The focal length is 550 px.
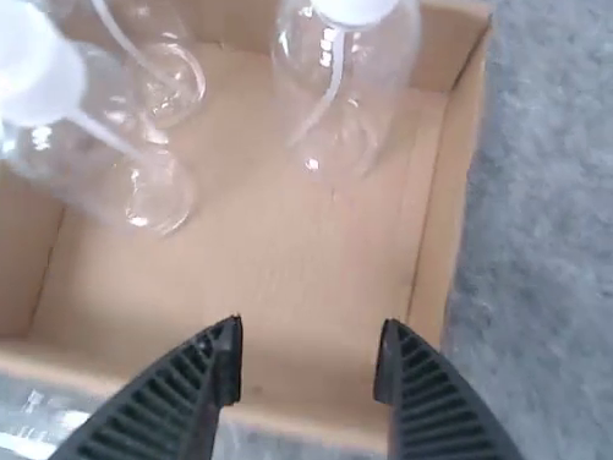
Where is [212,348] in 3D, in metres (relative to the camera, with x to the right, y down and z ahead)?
(-0.020, 0.025, 0.117)

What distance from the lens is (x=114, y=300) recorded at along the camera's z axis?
0.24 meters

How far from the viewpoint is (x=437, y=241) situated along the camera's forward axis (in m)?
0.21

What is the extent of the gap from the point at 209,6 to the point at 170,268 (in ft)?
0.38

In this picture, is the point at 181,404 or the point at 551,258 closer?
the point at 181,404

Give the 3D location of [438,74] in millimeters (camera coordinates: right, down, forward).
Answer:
(57, -67, 242)

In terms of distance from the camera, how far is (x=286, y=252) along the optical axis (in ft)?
0.80

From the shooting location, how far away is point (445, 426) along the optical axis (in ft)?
0.31

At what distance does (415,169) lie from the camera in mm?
253

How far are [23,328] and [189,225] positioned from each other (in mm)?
80

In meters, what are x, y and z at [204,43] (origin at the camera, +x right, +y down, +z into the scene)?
(-0.049, -0.089, 0.267)

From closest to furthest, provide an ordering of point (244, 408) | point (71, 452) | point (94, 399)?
point (71, 452)
point (244, 408)
point (94, 399)

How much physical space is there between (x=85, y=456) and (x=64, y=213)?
18.0 centimetres

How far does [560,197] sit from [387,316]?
9.9cm

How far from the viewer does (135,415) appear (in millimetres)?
94

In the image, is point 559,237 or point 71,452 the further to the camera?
point 559,237

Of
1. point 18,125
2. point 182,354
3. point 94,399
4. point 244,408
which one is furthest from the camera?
point 94,399

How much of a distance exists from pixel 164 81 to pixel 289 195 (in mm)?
81

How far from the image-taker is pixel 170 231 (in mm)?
245

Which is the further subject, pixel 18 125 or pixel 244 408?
pixel 244 408

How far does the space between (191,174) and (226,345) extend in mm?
147

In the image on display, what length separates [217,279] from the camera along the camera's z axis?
0.789 ft

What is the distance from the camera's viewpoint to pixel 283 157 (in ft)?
0.83
